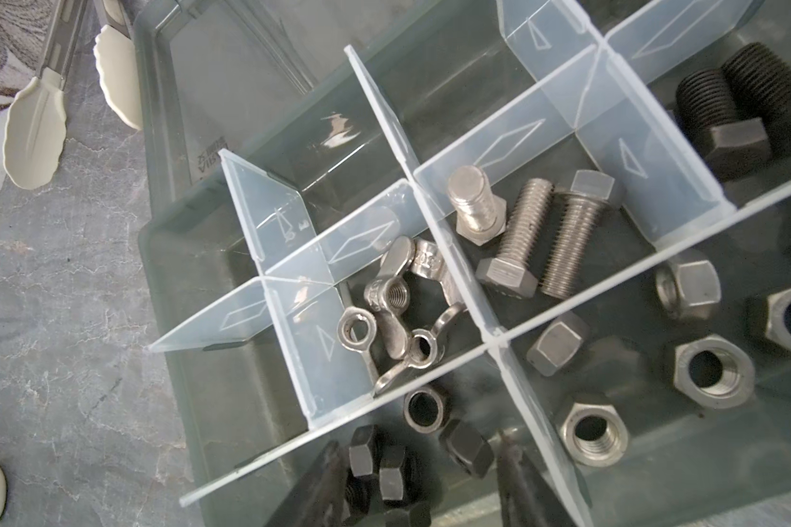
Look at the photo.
An arm moving in from the image's left side grabs the first object it reaches horizontally. Which is it, the black hex nut at column 465, row 446 or the wide nut at column 713, row 368?
Answer: the black hex nut
If someone at the camera is told to take the rightmost of the two, which do they pick, the black hex nut at column 465, row 446 or the wide nut at column 713, row 368?
Answer: the wide nut
